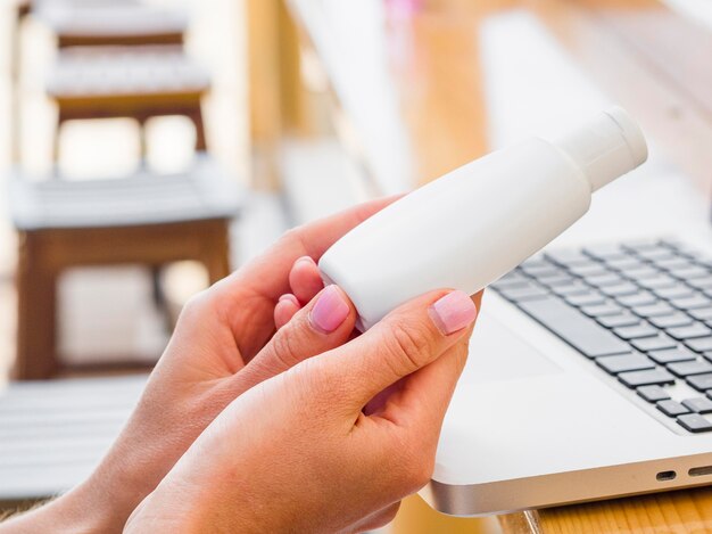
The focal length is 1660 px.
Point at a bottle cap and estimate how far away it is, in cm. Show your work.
Position in the image: (606, 146)
Edge pixels: (571, 157), (643, 136)
Apparent span = √((643 - 571)² + (157 - 136)²) = 75 px
Real span ≈ 3.0 cm
Depth = focal length · real span / apparent span = 1660 · 3.0 / 75 = 66.4 cm
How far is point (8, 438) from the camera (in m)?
1.073
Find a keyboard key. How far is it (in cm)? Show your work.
Position in the image: (574, 328)
Edge pixels: (522, 302), (624, 353)
Apparent span = √((624 - 522)² + (353 - 302)²) = 114 px
Real span ≈ 5.0 cm
Depth = focal length · real span / apparent span = 1660 · 5.0 / 114 = 72.8 cm
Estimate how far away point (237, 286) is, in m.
0.709
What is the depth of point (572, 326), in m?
0.731
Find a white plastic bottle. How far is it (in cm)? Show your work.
Position in the image: (480, 216)
Edge pixels: (341, 287), (642, 134)
Apparent span = √((642 - 341)² + (287 - 134)²) = 338 px
Real span ≈ 12.9 cm
Depth = focal length · real span / apparent span = 1660 · 12.9 / 338 = 63.4 cm
